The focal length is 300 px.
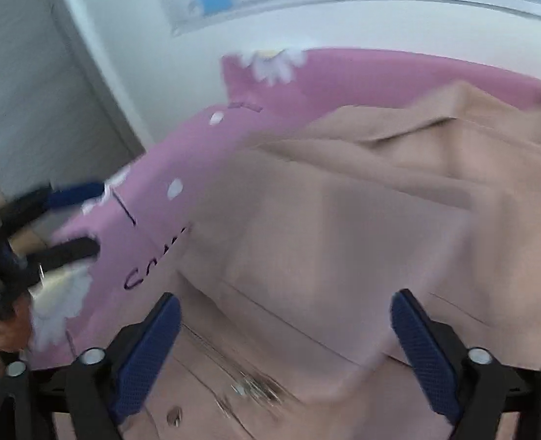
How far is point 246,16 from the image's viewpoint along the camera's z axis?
0.428 metres

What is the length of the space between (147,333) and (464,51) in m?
0.366

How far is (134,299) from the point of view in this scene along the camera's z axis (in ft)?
0.768

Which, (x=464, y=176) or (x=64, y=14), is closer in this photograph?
(x=464, y=176)

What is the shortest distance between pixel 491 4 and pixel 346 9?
186mm

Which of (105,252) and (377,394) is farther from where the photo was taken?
(105,252)

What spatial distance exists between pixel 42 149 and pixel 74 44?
0.468 m

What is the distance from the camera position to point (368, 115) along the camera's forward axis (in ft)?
0.858

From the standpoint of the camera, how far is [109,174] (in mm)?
1277

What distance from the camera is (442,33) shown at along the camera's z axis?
0.803 feet

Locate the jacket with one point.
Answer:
(381, 249)

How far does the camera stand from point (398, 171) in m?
0.197

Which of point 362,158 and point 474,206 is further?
point 362,158

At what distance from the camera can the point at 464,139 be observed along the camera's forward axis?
0.601 feet

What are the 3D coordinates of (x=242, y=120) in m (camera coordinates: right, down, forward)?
(-0.047, -0.159, 0.467)

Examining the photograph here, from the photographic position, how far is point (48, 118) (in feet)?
3.213

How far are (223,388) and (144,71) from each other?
100.4cm

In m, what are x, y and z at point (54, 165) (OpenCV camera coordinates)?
(-0.959, -0.236, 1.070)
